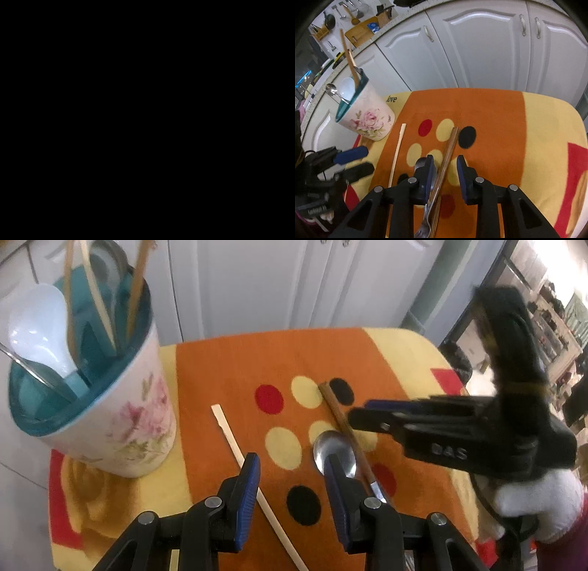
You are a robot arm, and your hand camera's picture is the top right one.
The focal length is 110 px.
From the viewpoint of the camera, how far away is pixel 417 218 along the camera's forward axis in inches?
4.97

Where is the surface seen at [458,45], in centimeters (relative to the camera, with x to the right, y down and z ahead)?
(8.2, -41.9, 44.2)

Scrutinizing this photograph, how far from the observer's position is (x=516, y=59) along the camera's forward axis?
371mm

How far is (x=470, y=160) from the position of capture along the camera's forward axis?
0.15 metres

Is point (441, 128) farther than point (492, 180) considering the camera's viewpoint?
Yes

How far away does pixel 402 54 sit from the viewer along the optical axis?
1.921 ft

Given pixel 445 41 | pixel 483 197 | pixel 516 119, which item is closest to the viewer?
pixel 483 197

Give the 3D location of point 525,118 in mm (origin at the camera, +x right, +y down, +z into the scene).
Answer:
(130, -19, 140)

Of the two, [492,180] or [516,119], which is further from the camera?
[516,119]

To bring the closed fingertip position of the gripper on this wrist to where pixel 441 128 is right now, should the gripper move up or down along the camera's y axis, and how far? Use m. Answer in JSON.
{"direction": "up", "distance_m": 0.039}

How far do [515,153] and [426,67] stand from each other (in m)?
0.71

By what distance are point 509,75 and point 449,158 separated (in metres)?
0.58

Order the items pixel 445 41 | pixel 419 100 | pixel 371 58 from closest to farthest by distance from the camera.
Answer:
pixel 419 100 < pixel 445 41 < pixel 371 58

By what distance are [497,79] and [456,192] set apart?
0.62 metres

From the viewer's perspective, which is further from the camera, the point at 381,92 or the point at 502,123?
the point at 381,92

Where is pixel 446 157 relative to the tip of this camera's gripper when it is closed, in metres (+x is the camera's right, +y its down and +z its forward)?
(0.005, 0.002, 0.027)

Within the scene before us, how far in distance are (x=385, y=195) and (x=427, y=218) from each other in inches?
3.43

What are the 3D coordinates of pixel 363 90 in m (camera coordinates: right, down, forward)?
(-0.142, -0.071, 0.157)

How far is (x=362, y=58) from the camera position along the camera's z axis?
18.84 inches

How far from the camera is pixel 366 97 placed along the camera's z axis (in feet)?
0.55

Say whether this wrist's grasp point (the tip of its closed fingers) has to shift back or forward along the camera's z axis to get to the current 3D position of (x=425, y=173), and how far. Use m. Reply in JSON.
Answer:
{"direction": "back", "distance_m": 0.038}

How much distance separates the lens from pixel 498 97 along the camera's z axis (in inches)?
6.97

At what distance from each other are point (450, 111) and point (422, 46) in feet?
1.79

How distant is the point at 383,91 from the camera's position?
706mm

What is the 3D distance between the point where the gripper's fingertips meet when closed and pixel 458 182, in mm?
38

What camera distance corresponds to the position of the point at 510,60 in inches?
15.65

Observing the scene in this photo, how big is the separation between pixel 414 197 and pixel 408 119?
189 millimetres
